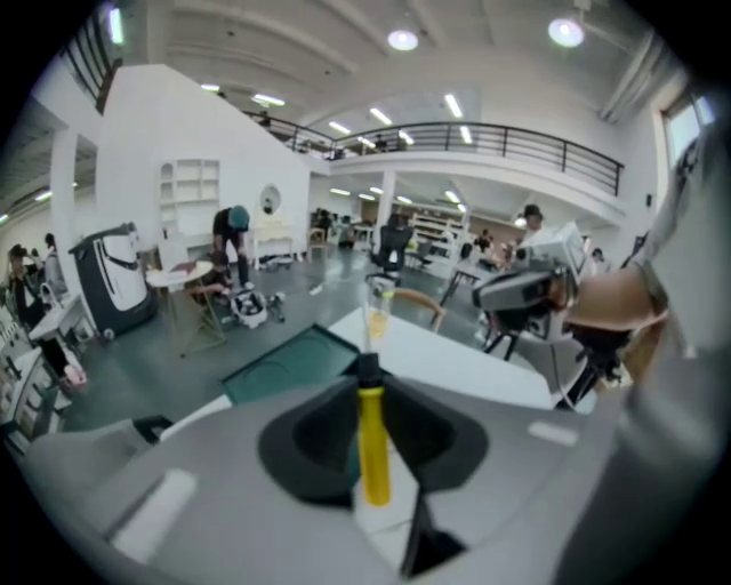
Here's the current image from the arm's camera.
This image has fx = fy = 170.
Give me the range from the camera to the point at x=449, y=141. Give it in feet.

9.7 ft.

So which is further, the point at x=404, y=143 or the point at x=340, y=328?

The point at x=404, y=143.

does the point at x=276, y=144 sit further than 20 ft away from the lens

No.

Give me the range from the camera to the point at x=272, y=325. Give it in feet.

5.1 ft.

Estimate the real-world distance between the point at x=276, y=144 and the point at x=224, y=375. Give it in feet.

12.1 ft.

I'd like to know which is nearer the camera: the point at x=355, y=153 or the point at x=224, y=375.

The point at x=224, y=375.

